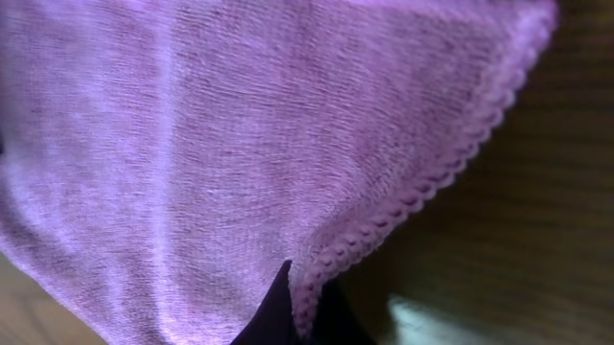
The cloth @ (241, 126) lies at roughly 100 mm from the camera.
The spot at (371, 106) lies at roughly 82 mm from the camera.
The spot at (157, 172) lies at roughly 121 mm from the camera.
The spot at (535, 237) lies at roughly 72 mm from the camera.
